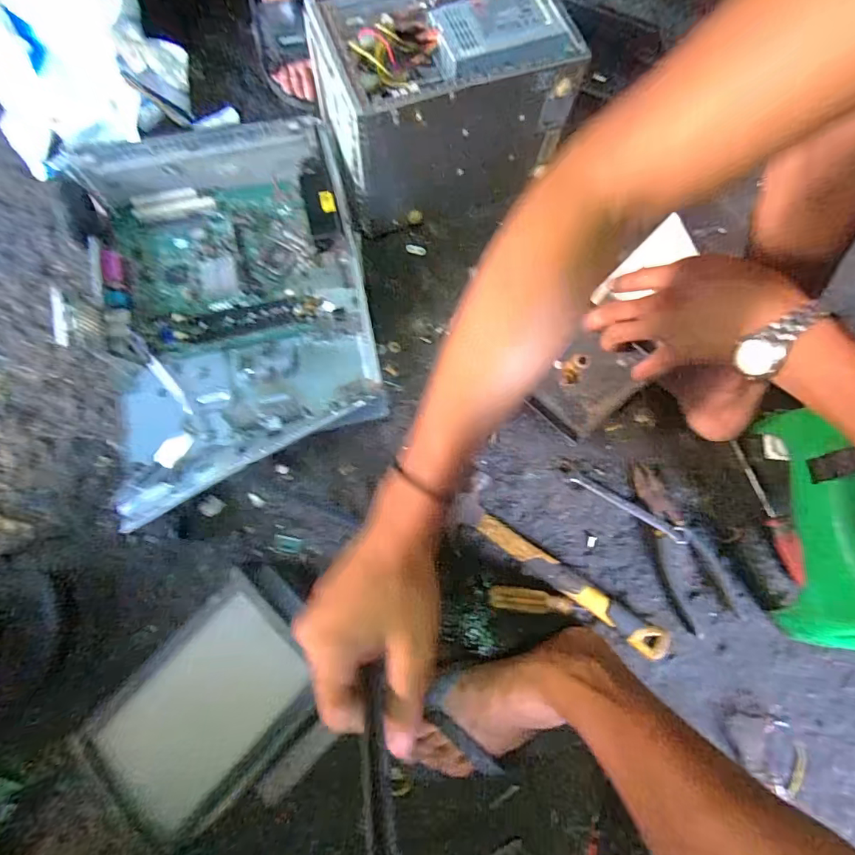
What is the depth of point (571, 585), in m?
0.520
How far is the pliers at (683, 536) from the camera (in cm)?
57.0
